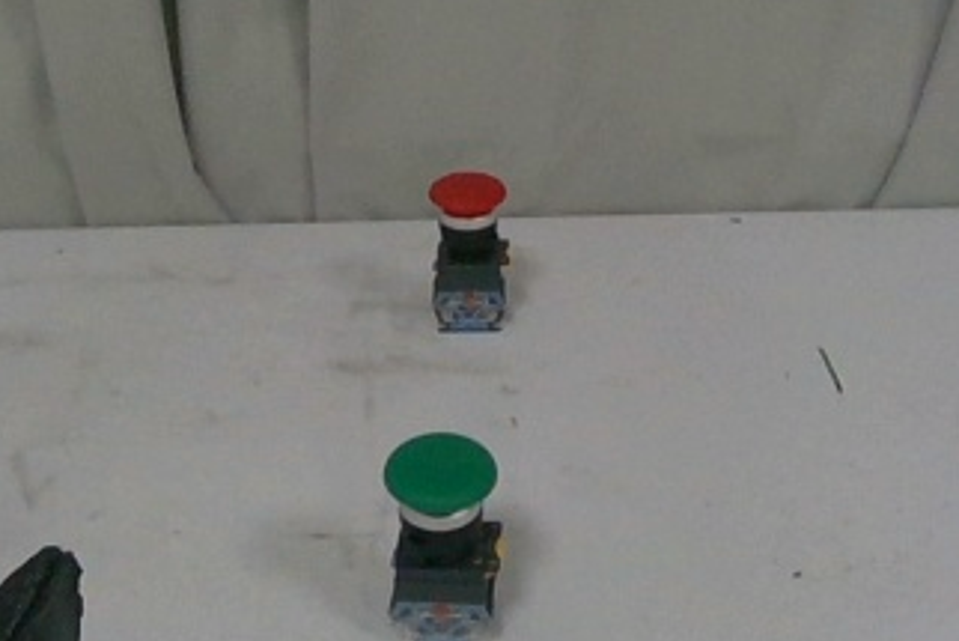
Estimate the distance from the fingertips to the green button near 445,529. around 11.6 in
